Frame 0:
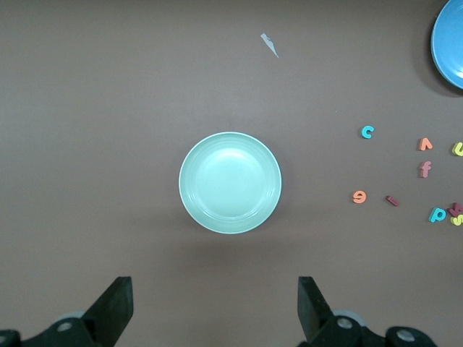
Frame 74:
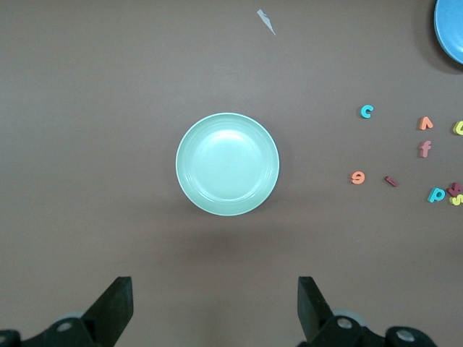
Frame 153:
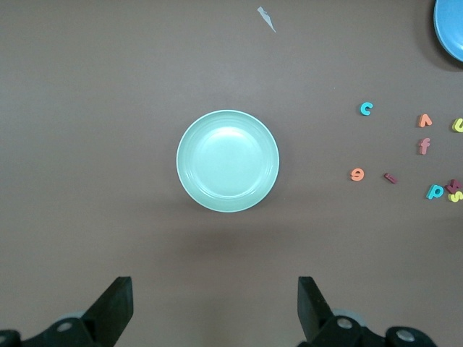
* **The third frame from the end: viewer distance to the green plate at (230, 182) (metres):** 0.557
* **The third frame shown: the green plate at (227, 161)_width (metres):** 0.197
